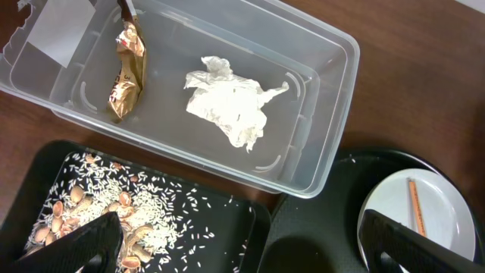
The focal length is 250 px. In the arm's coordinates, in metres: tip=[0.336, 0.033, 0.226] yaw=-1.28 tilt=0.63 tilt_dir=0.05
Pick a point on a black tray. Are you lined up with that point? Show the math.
Black tray: at (236, 219)
Where the gripper would land, going straight down: (211, 188)
Gap right in the image ≈ 0.035 m
Gap up in the image ≈ -0.040 m
Image right, in the arm's axes = (cos(yaw), sin(yaw)) = (cos(-1.28), sin(-1.28)) = (0.287, -0.958)
Image up, in the arm's axes = (-sin(yaw), cos(yaw)) = (0.958, 0.287)
Move = gap right × image right + gap up × image up = 0.035 × (0.287, -0.958) + (-0.040) × (0.958, 0.287) = (-0.028, -0.045) m
Target = tip + move = (0.336, 0.033) + (-0.028, -0.045) = (0.308, -0.012) m
Distance to move = √((-0.028)² + (-0.045)²) = 0.053 m
Lined up (within 0.02 m)? 0.053 ≥ 0.02, so no
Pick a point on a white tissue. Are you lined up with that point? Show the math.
White tissue: at (229, 98)
Where the gripper would land, going straight down: (211, 188)
Gap right in the image ≈ 0.017 m
Gap up in the image ≈ 0.111 m
Image right, in the arm's axes = (cos(yaw), sin(yaw)) = (cos(-1.28), sin(-1.28)) = (0.287, -0.958)
Image up, in the arm's axes = (-sin(yaw), cos(yaw)) = (0.958, 0.287)
Move = gap right × image right + gap up × image up = 0.017 × (0.287, -0.958) + 0.111 × (0.958, 0.287) = (0.111, 0.016) m
Target = tip + move = (0.336, 0.033) + (0.111, 0.016) = (0.447, 0.049) m
Distance to move = √(0.111² + 0.016²) = 0.112 m
Lined up (within 0.02 m)? 0.112 ≥ 0.02, so no
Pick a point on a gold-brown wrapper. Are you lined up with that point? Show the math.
Gold-brown wrapper: at (126, 91)
Where the gripper would land, going straight down: (211, 188)
Gap right in the image ≈ -0.104 m
Gap up in the image ≈ 0.116 m
Image right, in the arm's axes = (cos(yaw), sin(yaw)) = (cos(-1.28), sin(-1.28)) = (0.287, -0.958)
Image up, in the arm's axes = (-sin(yaw), cos(yaw)) = (0.958, 0.287)
Move = gap right × image right + gap up × image up = -0.104 × (0.287, -0.958) + 0.116 × (0.958, 0.287) = (0.081, 0.133) m
Target = tip + move = (0.336, 0.033) + (0.081, 0.133) = (0.417, 0.166) m
Distance to move = √(0.081² + 0.133²) = 0.156 m
Lined up (within 0.02 m)? 0.156 ≥ 0.02, so no
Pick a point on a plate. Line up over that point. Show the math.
Plate: at (445, 211)
Where the gripper would land, going straight down: (211, 188)
Gap right in the image ≈ 0.361 m
Gap up in the image ≈ -0.035 m
Image right, in the arm's axes = (cos(yaw), sin(yaw)) = (cos(-1.28), sin(-1.28)) = (0.287, -0.958)
Image up, in the arm's axes = (-sin(yaw), cos(yaw)) = (0.958, 0.287)
Move = gap right × image right + gap up × image up = 0.361 × (0.287, -0.958) + (-0.035) × (0.958, 0.287) = (0.070, -0.356) m
Target = tip + move = (0.336, 0.033) + (0.070, -0.356) = (0.406, -0.323) m
Distance to move = √(0.070² + (-0.356)²) = 0.363 m
Lined up already (within 0.02 m)? 0.363 ≥ 0.02, so no
